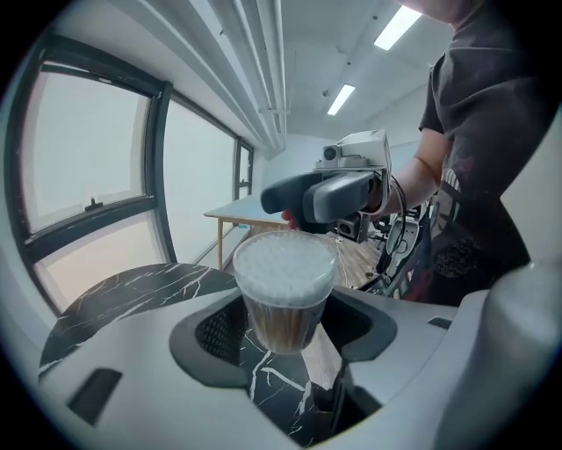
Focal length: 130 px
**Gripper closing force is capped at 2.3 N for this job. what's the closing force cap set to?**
The closing force is capped at 2.3 N.

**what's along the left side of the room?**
windows with dark frames

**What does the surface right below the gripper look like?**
It's a black tabletop with white marble-style veins.

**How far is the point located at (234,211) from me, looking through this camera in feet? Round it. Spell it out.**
Four feet

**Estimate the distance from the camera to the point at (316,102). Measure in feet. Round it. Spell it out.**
Nine feet

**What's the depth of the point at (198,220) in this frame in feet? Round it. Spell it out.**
Five feet

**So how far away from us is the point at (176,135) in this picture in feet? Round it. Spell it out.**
Three feet

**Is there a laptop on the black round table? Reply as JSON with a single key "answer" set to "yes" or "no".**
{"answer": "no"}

